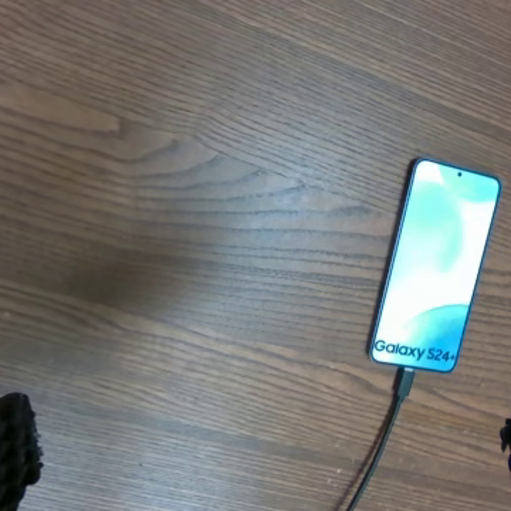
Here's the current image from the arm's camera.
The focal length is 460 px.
Q: How far to go forward till I'm level with the phone seen at (446,220)?
A. 0.13 m
B. 0.48 m
C. 0.25 m
A: C
Q: Is the phone seen at (446,220) on the gripper's right or left side?
A. right
B. left
A: A
